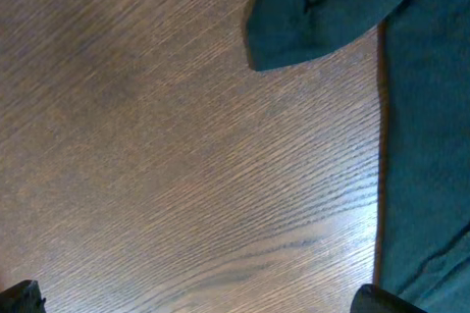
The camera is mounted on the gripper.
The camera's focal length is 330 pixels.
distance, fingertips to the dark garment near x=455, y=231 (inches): 7.9
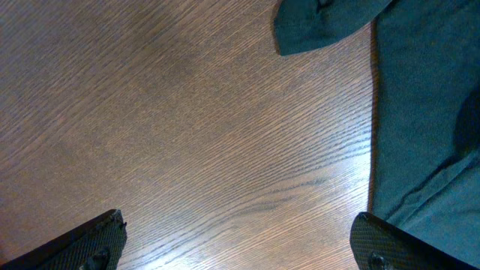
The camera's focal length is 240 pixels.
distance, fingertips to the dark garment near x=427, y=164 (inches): 7.8
